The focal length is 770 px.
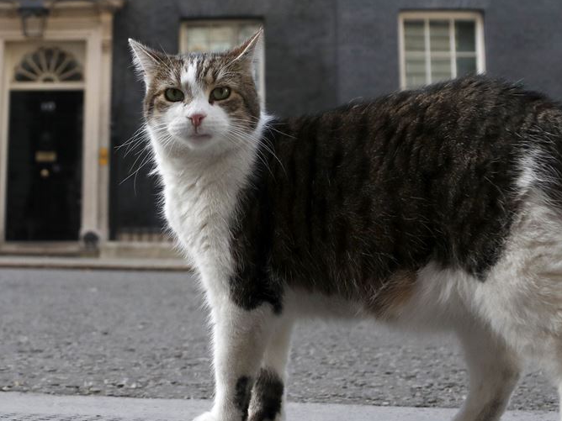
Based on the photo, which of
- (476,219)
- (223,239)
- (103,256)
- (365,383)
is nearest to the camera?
(476,219)

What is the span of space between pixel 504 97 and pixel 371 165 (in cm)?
45

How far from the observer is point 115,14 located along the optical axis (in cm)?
1343

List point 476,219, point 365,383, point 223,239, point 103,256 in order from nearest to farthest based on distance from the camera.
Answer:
point 476,219
point 223,239
point 365,383
point 103,256

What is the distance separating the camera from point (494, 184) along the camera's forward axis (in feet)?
6.87

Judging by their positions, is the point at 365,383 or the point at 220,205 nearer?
the point at 220,205

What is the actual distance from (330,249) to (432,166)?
409mm

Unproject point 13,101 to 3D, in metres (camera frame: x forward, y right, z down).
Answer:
(13.66, -4.72, -1.94)

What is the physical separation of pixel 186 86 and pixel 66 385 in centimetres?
171

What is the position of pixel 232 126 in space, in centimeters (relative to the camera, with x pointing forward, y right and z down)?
(269, -17, -30)

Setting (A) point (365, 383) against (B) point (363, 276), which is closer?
(B) point (363, 276)

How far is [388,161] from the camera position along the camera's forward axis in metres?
2.32

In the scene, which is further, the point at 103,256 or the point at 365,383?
the point at 103,256

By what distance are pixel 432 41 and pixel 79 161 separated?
6570 mm

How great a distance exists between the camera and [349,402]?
136 inches

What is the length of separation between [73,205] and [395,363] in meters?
10.2

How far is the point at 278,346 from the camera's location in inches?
103

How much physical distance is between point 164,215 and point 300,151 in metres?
0.60

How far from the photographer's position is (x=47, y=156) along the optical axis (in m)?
13.6

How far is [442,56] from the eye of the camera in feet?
43.6

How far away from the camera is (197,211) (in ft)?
8.44

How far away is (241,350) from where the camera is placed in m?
2.39

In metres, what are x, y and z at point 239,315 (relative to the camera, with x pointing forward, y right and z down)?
(2.39, -0.13, 0.32)
